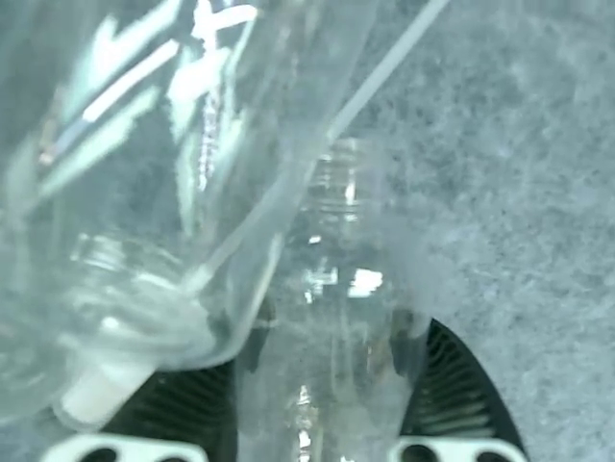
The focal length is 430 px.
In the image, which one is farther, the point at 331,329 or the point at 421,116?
the point at 331,329

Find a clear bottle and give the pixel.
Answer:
(332, 319)

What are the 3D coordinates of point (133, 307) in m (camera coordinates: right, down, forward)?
(-0.052, 0.021, 0.121)

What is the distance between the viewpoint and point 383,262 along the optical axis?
122 millimetres

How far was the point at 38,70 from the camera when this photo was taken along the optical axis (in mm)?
99

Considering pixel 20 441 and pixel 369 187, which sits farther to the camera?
pixel 20 441

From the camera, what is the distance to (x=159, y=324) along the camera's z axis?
0.403ft

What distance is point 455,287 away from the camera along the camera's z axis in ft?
0.400

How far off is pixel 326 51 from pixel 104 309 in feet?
0.298

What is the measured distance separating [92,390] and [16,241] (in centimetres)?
4.8

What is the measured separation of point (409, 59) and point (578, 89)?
0.042 metres

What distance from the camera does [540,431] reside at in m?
0.140

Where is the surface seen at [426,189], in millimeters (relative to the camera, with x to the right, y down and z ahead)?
(28, -11, 111)

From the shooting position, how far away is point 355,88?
0.336ft

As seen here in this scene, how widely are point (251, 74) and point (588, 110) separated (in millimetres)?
83

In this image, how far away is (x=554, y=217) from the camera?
116mm

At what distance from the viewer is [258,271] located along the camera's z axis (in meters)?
0.121
